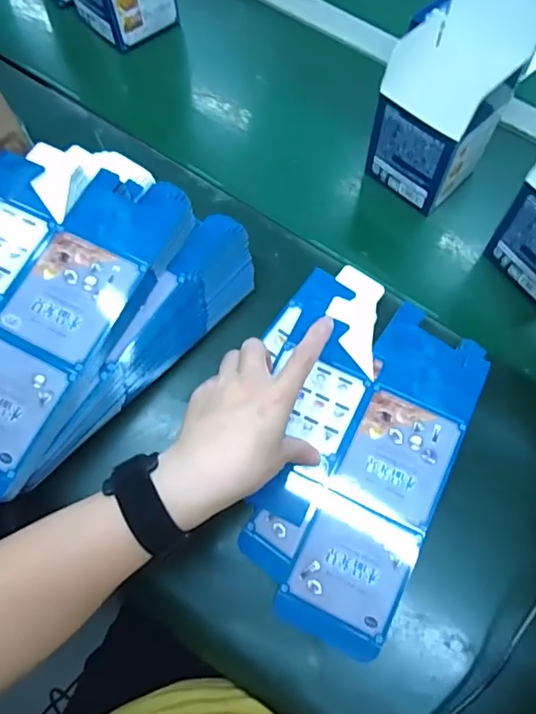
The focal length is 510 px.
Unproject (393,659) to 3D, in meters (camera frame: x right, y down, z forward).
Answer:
(0.089, 0.213, 0.346)

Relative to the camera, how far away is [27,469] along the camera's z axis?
350mm

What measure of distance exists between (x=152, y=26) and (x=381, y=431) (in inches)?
19.28

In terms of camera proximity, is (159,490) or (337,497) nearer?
(159,490)

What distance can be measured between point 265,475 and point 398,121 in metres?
0.315

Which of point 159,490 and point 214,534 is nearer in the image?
point 159,490

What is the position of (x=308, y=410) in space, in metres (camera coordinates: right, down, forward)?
(0.033, 0.043, 0.398)

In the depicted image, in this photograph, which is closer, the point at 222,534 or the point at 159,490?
the point at 159,490

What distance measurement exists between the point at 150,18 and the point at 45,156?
24.5 cm

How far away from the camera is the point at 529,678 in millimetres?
334

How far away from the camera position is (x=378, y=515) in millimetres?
369

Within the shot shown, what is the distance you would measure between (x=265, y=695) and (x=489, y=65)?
49.7 centimetres

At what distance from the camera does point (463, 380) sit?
39.3 cm

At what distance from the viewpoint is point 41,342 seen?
14.41 inches

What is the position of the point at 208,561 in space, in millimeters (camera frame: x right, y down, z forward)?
(-43, 150, 373)

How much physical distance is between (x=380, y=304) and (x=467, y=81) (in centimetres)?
18.9

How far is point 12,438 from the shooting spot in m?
0.350

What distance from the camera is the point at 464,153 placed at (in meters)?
0.428

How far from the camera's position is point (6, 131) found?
16.31 inches

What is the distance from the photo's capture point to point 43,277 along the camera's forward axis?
380mm

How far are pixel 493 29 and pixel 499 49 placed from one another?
15 millimetres
